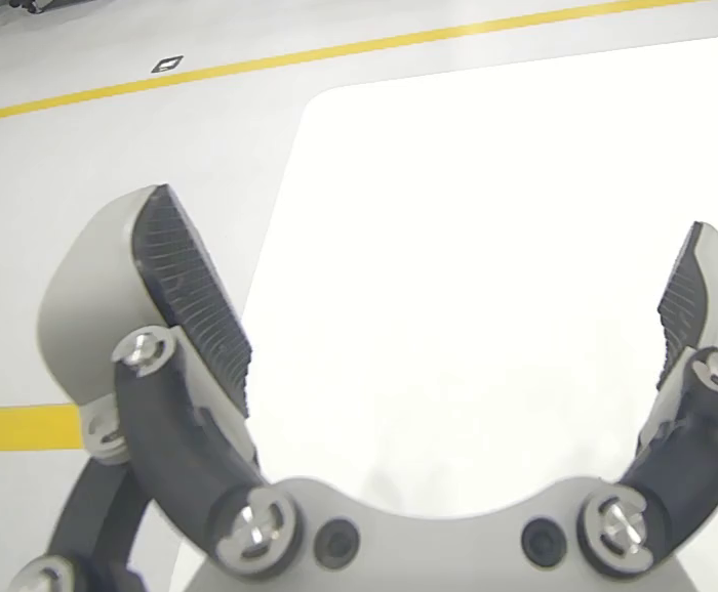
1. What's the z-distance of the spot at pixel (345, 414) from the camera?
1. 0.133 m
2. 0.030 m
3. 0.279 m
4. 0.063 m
3. 0.279 m
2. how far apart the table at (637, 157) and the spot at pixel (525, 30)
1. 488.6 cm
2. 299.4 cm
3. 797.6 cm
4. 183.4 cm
4. 183.4 cm
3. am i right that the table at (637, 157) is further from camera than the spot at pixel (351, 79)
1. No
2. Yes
1. No
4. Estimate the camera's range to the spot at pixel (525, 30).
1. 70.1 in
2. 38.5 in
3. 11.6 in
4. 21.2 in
1. 70.1 in
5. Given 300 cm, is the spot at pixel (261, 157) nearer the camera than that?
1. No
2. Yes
2. Yes
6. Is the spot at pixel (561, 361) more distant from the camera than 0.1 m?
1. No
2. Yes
2. Yes
